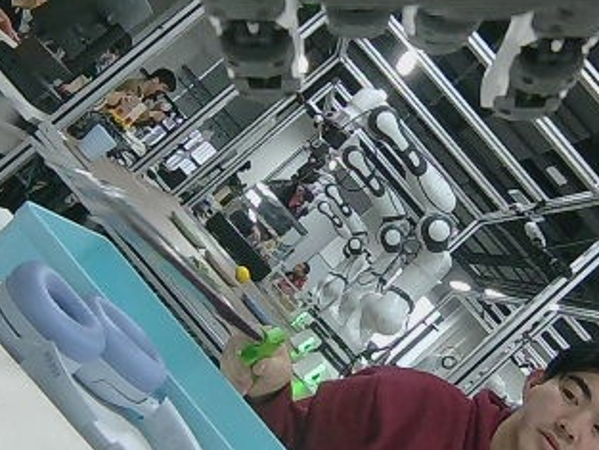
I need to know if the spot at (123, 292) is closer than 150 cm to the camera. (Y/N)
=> Y
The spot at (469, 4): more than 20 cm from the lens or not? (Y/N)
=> N
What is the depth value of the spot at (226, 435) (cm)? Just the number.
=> 93.0
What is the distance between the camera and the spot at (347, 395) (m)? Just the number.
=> 1.434
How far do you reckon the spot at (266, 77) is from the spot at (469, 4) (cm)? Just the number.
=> 9.4
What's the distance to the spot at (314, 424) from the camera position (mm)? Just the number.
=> 1428
